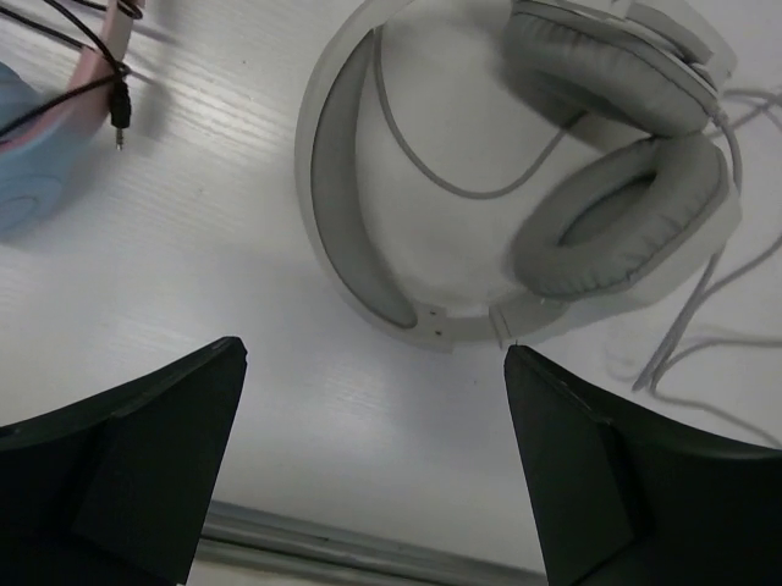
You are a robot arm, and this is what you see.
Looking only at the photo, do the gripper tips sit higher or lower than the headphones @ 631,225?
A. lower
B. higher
A. lower
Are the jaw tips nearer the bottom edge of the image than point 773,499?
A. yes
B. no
B. no
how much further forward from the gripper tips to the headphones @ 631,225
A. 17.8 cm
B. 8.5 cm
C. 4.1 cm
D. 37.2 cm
B. 8.5 cm
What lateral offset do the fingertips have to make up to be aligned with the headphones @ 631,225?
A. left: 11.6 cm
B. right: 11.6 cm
B. right: 11.6 cm
